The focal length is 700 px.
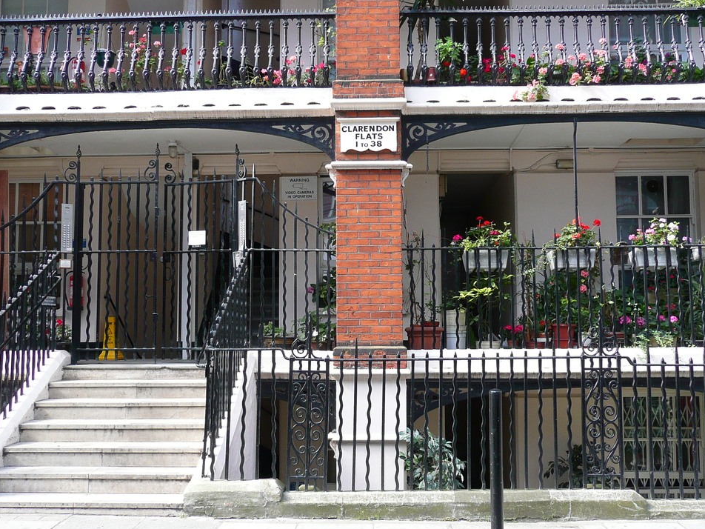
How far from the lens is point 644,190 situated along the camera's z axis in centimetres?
1091

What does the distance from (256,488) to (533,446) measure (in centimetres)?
590

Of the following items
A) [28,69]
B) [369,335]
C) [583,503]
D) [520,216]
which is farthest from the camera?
[520,216]

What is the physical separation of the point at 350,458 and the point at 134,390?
2.36 metres

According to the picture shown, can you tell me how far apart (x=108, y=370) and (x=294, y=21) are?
587cm

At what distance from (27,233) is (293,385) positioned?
6.14m

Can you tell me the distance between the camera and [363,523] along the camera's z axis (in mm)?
5404

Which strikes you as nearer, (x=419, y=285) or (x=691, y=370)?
(x=691, y=370)

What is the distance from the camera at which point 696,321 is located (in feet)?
27.5

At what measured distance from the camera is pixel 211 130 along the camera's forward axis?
8695 millimetres

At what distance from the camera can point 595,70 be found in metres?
8.17

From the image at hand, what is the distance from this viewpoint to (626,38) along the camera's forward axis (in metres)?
10.2

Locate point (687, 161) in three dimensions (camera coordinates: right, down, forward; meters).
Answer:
(5.14, -1.57, 10.66)

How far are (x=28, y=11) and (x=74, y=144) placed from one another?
3050 mm

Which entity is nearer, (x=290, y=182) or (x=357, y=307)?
(x=357, y=307)

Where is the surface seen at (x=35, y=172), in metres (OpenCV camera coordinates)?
(-4.94, -1.44, 11.11)

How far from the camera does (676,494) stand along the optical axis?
9.98m

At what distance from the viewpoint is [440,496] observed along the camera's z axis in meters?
5.51

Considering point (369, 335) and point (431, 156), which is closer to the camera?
point (369, 335)

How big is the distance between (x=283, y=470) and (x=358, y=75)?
6225 millimetres

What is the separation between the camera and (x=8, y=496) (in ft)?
20.0

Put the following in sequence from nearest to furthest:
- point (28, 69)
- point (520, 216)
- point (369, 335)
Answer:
point (369, 335), point (28, 69), point (520, 216)

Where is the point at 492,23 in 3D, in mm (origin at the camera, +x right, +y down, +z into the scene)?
(1606, -2771, 8023)
